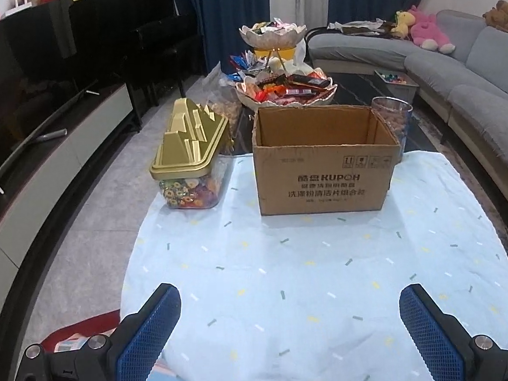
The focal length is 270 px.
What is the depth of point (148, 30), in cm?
130.8
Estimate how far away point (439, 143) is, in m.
1.443
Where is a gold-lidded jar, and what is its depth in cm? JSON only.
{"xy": [191, 175], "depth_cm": 44.8}
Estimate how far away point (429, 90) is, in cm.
147.8
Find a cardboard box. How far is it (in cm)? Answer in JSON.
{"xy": [323, 171], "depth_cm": 42.4}
